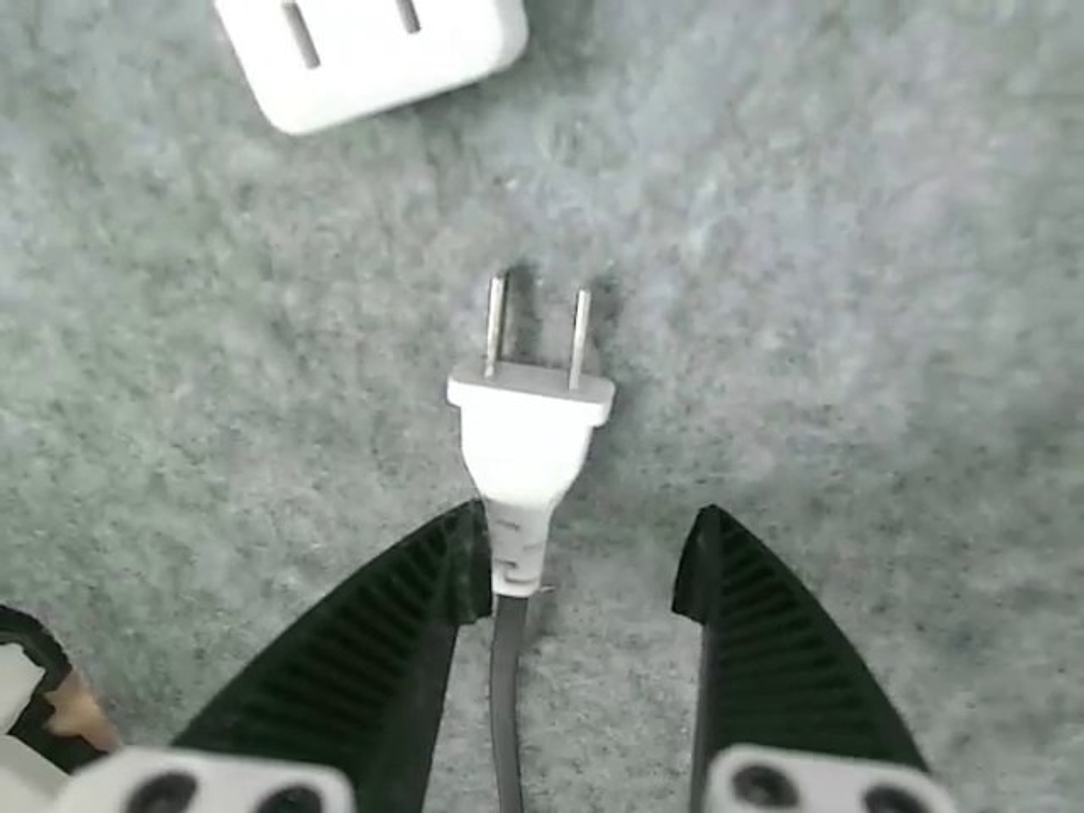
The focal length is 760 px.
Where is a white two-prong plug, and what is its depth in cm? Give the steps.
Location: (532, 415)
Edges: (460, 409), (584, 459)
Size in pixels = √((584 - 460)² + (459 - 409)²) = 134 px
Actual size ≈ 2.0 cm
Depth = focal length · actual size / size in pixels = 760 · 2.0 / 134 = 11.3 cm
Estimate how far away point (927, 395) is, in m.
0.12
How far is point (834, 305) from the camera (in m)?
0.11
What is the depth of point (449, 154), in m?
0.11
